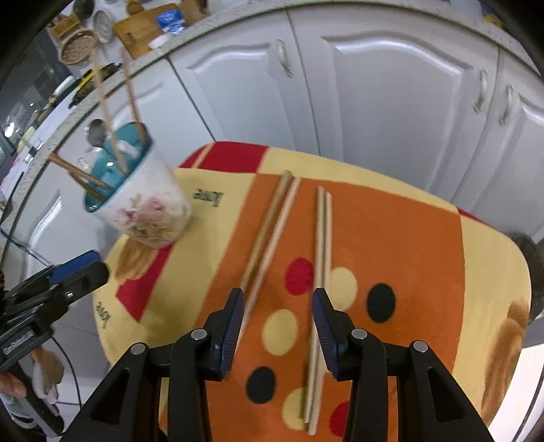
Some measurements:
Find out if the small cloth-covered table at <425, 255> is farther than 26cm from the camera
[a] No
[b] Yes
[a]
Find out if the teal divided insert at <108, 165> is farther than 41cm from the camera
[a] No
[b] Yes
[a]
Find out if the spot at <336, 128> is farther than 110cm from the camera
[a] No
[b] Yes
[a]
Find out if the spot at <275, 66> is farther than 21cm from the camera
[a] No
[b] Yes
[b]
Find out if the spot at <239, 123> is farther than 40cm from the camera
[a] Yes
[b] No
[a]
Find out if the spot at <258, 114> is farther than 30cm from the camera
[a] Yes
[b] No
[a]
